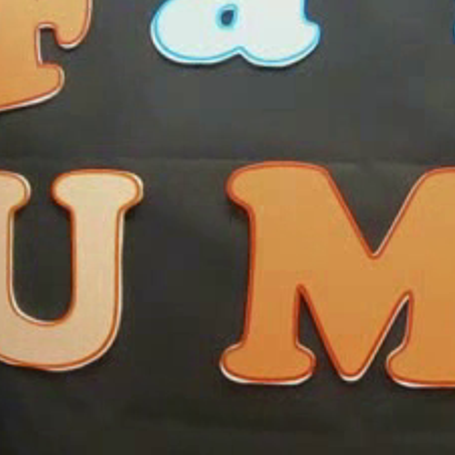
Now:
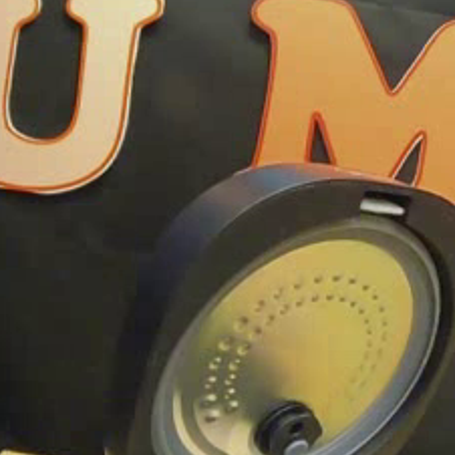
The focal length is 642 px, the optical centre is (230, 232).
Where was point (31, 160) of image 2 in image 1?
[39, 339]
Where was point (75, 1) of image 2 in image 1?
[60, 186]
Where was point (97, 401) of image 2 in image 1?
out of view
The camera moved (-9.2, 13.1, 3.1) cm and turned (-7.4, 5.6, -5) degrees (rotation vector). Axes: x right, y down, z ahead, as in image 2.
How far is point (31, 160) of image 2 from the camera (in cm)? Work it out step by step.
In image 1: (39, 339)
Lens distortion: too large to triangulate
Depth by eye ≈ 77.5 cm
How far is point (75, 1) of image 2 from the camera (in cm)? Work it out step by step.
In image 1: (60, 186)
Lens distortion: too large to triangulate
Depth by eye ≈ 74.5 cm
